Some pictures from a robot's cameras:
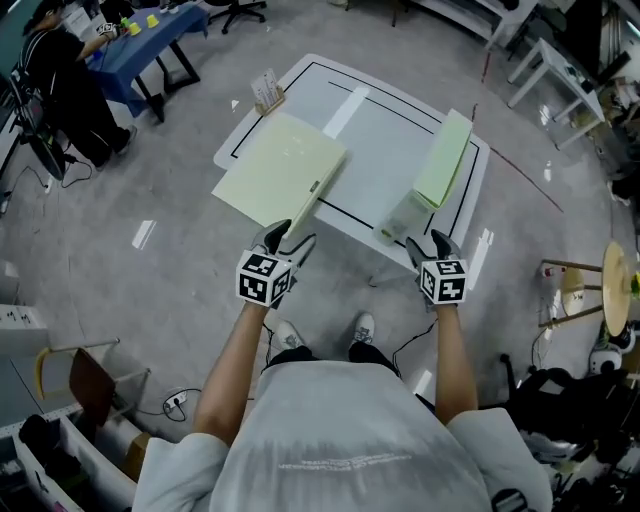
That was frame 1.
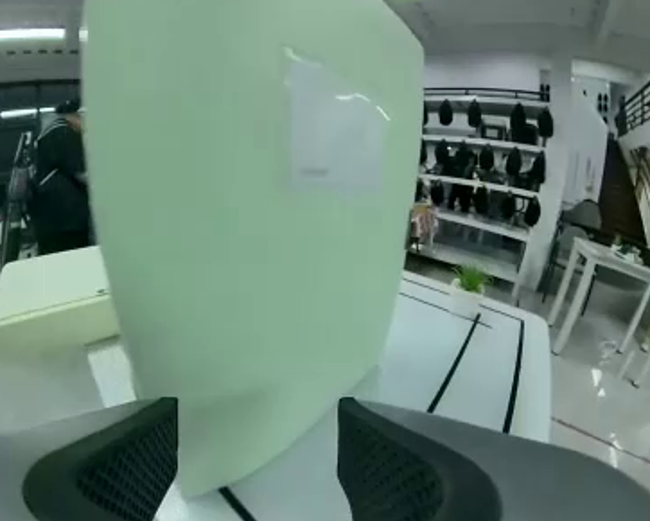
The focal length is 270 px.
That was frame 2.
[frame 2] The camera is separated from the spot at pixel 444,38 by 2.88 metres.
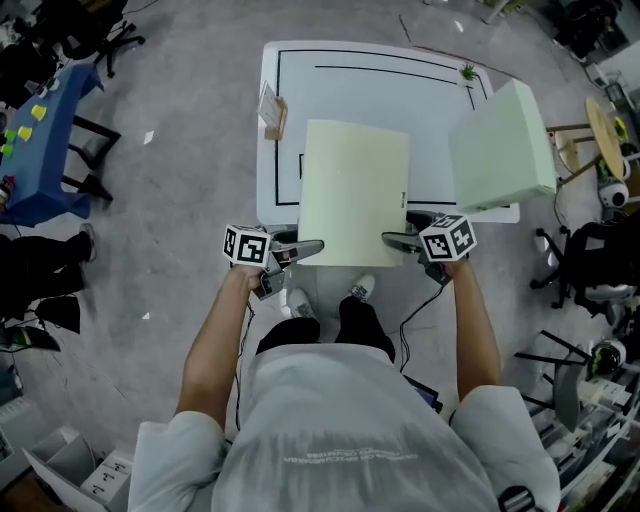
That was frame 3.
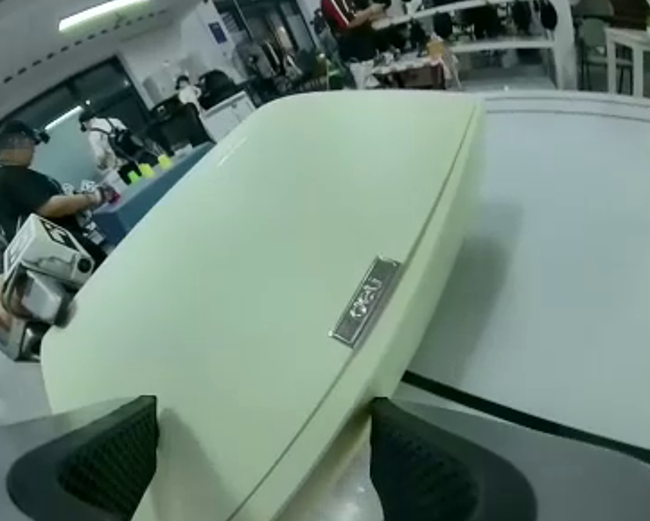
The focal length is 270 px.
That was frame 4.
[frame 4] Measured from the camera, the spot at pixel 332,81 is 2.41 metres away.
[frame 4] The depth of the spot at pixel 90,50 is 2.51 metres.
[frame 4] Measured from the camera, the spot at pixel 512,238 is 0.21 metres away.
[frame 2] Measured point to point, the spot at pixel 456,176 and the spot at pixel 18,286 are 3.34 metres apart.
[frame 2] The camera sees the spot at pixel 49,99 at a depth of 2.43 metres.
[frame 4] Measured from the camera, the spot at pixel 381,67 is 2.07 metres away.
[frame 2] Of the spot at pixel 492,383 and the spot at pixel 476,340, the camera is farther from the spot at pixel 476,340.
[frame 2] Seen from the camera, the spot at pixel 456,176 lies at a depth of 2.85 metres.
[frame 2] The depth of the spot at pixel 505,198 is 2.61 metres.
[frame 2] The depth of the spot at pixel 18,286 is 0.23 metres.
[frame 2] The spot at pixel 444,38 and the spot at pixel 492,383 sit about 4.11 metres from each other.
